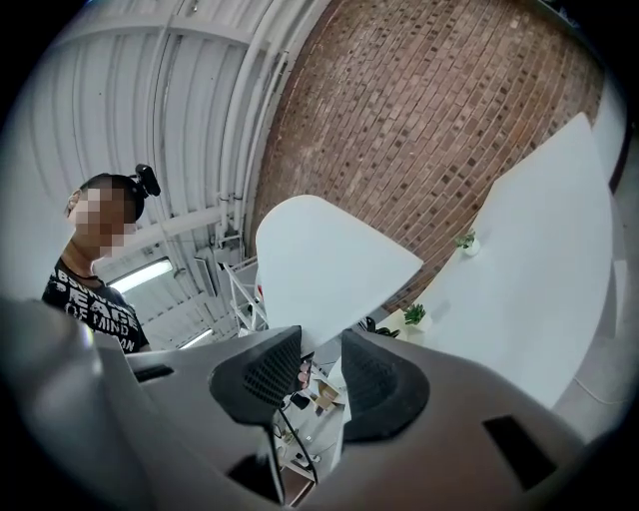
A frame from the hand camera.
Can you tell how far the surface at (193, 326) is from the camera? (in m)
3.28
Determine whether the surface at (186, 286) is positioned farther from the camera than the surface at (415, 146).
yes
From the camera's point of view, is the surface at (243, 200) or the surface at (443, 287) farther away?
surface at (243, 200)
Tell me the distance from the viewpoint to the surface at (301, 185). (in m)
1.34
